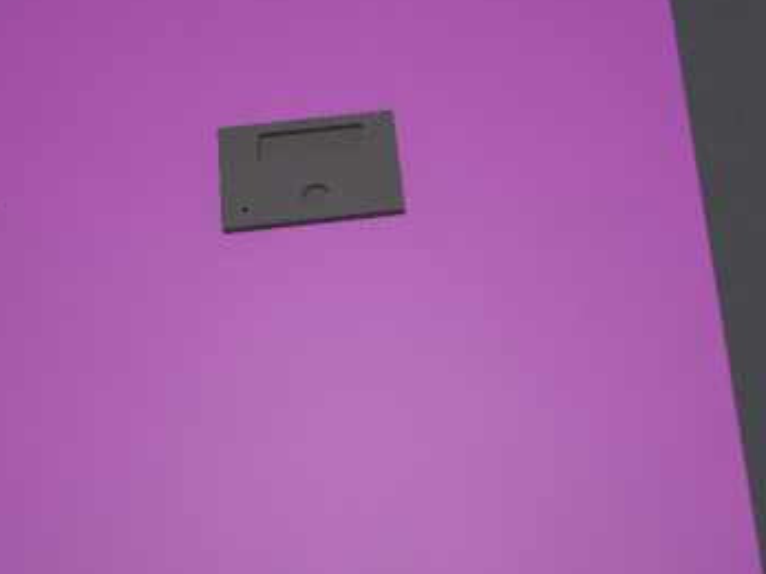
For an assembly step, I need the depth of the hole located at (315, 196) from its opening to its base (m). 0.007
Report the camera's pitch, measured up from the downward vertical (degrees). 19
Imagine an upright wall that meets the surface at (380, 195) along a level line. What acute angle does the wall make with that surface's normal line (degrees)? 0
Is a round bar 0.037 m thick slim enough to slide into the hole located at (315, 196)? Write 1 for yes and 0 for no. 0
